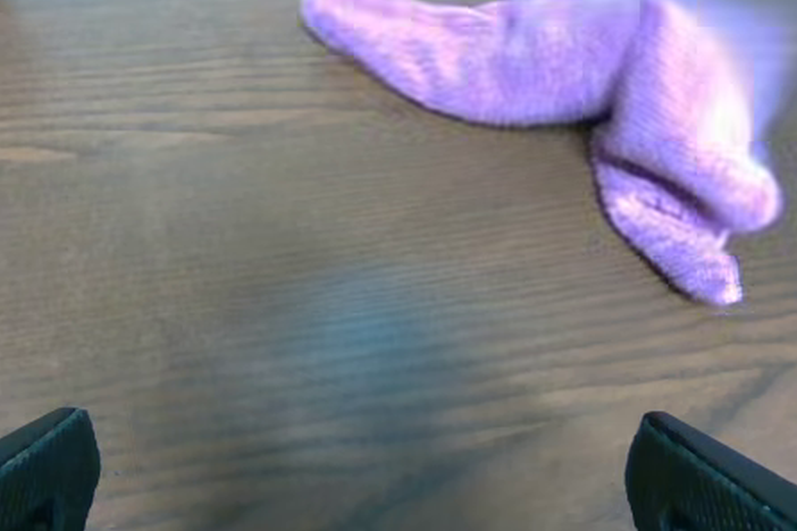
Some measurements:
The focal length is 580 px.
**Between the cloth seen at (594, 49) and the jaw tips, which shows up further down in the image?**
the jaw tips

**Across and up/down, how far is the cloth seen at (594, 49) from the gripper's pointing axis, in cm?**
11.9 centimeters to the right, then 2.8 centimeters up

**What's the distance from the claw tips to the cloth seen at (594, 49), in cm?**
about 26.3 centimeters

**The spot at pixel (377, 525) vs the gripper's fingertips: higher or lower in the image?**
lower

